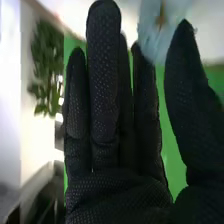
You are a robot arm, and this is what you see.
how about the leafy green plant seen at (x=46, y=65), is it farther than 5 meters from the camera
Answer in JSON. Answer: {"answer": false}
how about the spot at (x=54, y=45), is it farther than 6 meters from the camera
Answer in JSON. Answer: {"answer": false}
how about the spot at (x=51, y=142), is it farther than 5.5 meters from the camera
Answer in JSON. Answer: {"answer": false}
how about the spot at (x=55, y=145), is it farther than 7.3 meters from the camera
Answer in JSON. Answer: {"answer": false}
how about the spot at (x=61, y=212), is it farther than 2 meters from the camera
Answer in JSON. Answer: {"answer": true}
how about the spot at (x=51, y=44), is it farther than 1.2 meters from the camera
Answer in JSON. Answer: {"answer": true}
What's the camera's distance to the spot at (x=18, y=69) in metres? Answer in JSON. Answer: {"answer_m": 2.27}
